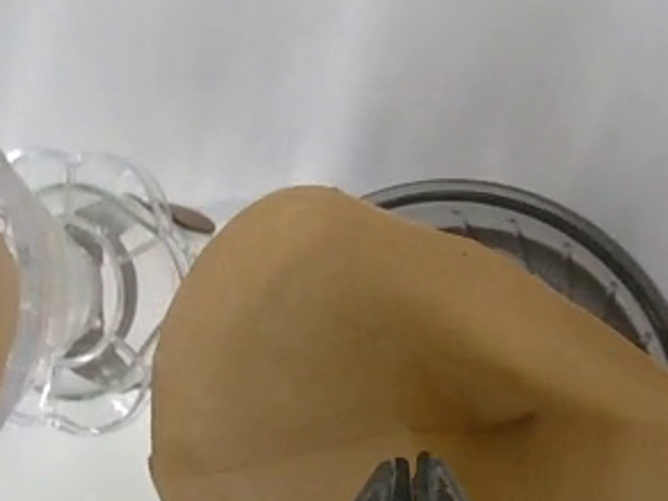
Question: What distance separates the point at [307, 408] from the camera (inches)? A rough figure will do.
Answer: 8 in

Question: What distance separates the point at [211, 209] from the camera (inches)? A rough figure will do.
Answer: 18 in

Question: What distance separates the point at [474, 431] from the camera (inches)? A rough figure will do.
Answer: 8 in

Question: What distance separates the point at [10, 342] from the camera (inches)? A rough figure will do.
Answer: 8 in

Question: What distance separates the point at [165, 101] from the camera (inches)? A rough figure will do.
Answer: 18 in

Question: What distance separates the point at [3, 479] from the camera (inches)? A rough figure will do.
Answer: 19 in

